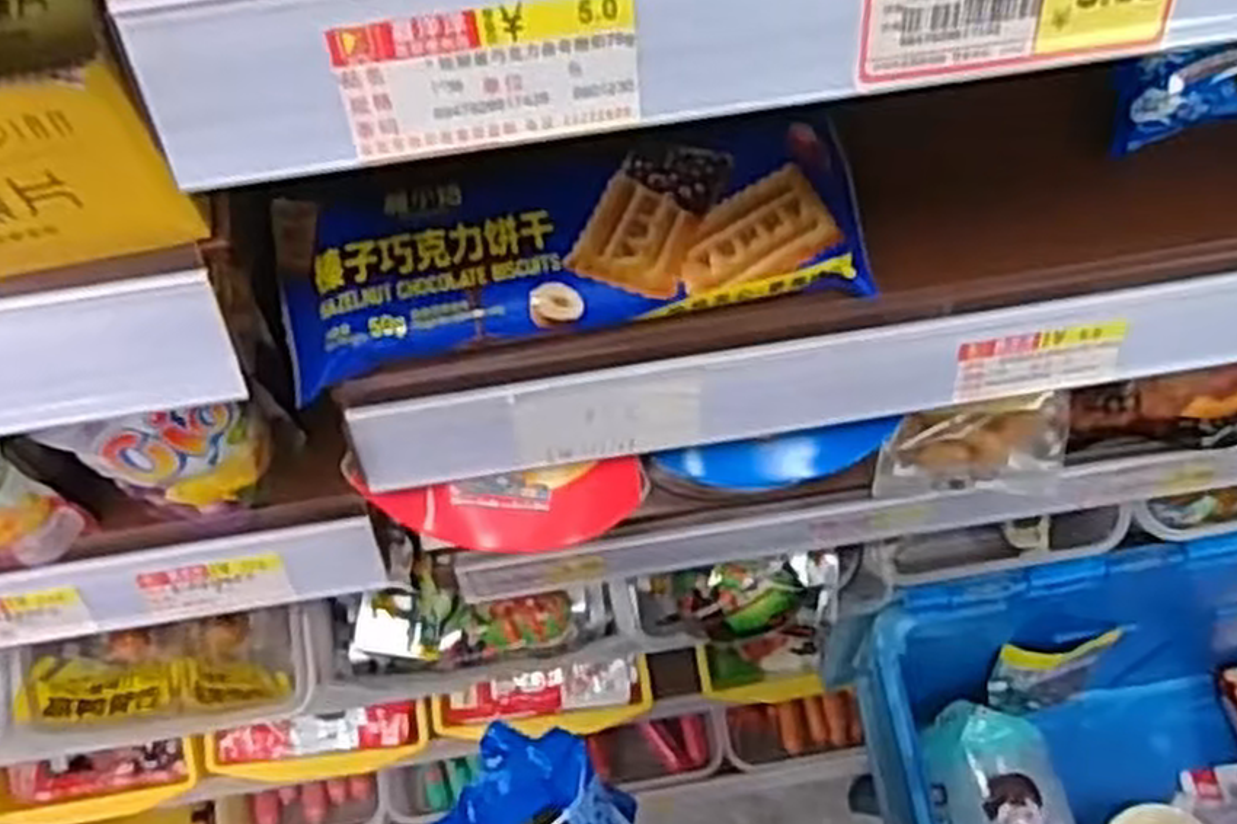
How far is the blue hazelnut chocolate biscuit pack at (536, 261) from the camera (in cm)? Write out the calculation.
Opposite edges: (277, 305), (853, 192)
Actual span ≈ 20.9 cm
Span in the image = √((853 − 277)² + (305 − 192)²) = 587 px
Focal length ≈ 1160 px
Distance = focal length × actual span ÷ span in the image = 1160 × 20.9 ÷ 587 = 41.3 cm
